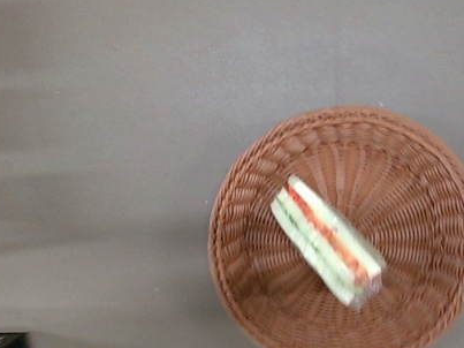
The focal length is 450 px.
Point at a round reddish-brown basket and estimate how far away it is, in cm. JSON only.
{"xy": [438, 278], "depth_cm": 50.8}
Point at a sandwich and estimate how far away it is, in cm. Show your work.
Pixel: (327, 241)
Endpoints: (306, 260), (345, 221)
Apparent span = sqrt((345 - 306)^2 + (260 - 221)^2) = 55 px
Physical span: about 5.4 cm
Distance = focal length * physical span / apparent span = 450 * 5.4 / 55 = 44.2 cm
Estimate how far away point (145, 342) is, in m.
0.56
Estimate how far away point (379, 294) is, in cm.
52.9
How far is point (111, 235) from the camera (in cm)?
53.4
